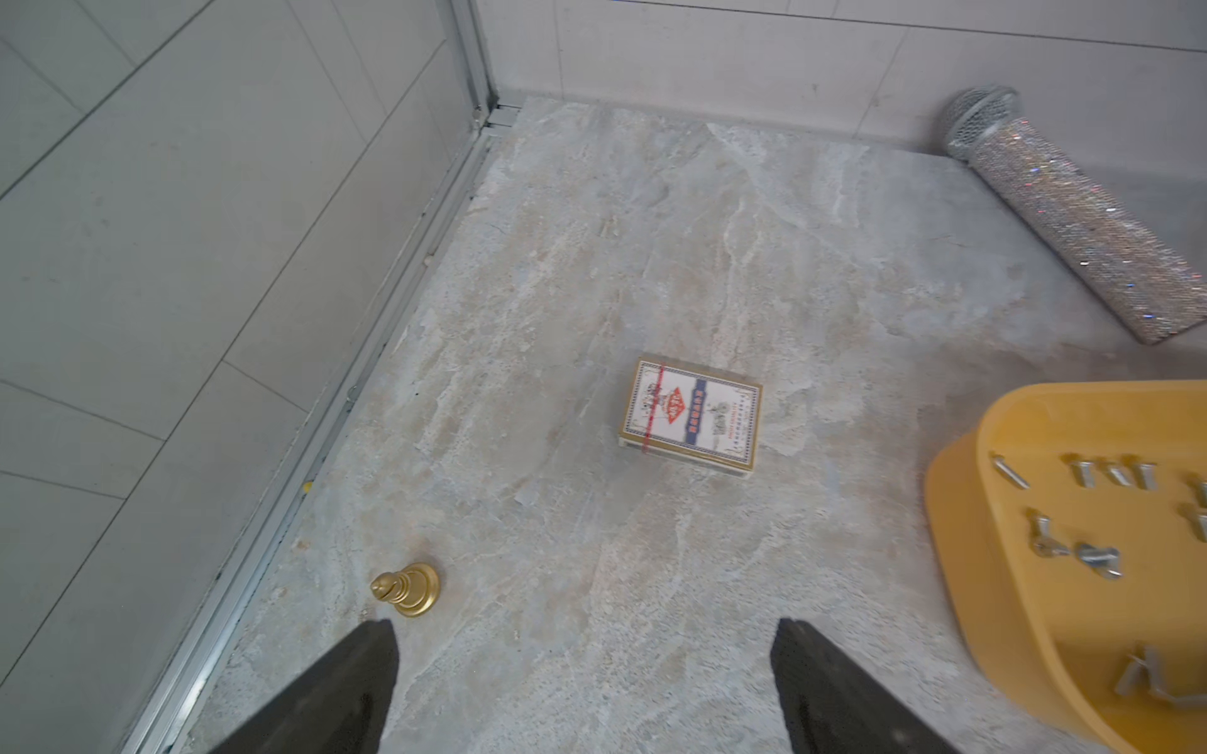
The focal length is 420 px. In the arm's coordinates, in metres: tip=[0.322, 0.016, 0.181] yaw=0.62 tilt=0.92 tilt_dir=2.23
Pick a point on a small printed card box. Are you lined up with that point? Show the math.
Small printed card box: pixel (690, 413)
Where the gripper would land if lowered straight down: (603, 621)
Error right in the image ≈ 0.059 m
Error up in the image ≈ 0.114 m
Image right, in the arm's axes = (cos(yaw), sin(yaw)) = (cos(0.62), sin(0.62)) = (0.814, 0.581)
Image up, in the arm's axes = (-sin(yaw), cos(yaw)) = (-0.581, 0.814)
Move = error right * image right + error up * image up = 0.059 * (0.814, 0.581) + 0.114 * (-0.581, 0.814) = (-0.018, 0.127) m
New position = tip + move = (0.322, 0.016) + (-0.018, 0.127) = (0.304, 0.143) m
Distance to move = sqrt((-0.018)^2 + 0.127^2) = 0.128 m
Lined up (within 0.02 m)? 0.128 >= 0.02, so no
